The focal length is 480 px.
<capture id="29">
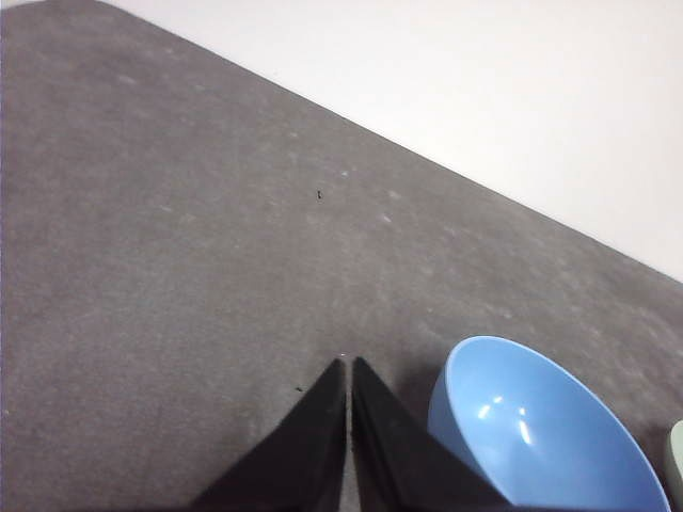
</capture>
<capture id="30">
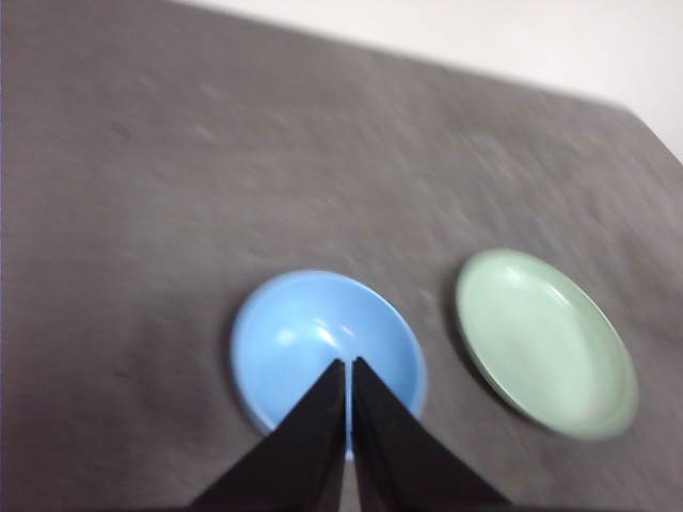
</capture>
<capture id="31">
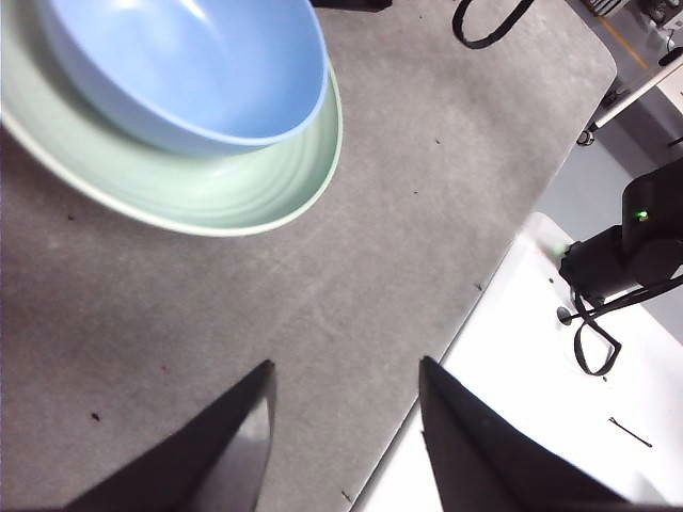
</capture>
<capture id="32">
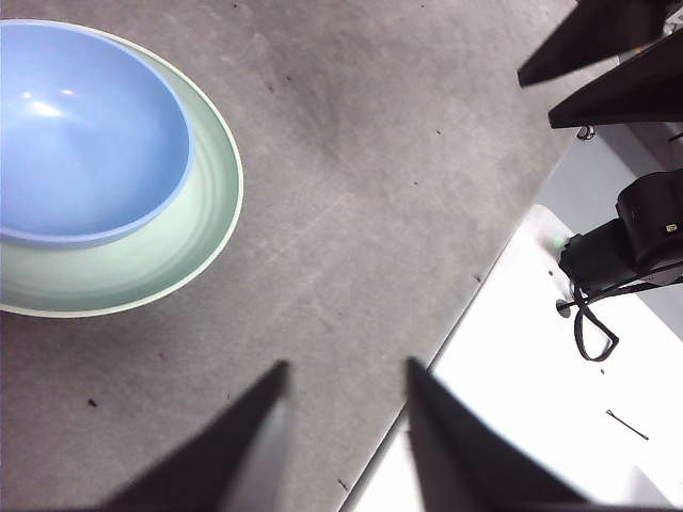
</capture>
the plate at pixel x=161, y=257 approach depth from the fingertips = 0.176 metres
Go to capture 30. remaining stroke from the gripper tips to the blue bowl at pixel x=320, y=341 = 0.228 metres
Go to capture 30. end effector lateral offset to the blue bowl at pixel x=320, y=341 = left by 0.024 metres
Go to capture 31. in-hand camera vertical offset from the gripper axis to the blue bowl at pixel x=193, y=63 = up by 0.078 metres
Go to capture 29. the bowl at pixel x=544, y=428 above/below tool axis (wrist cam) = down by 0.139 metres
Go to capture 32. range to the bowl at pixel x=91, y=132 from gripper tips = 0.273 metres
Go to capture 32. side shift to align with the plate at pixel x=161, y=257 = left by 0.117 metres
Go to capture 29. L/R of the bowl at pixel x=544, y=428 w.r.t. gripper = right
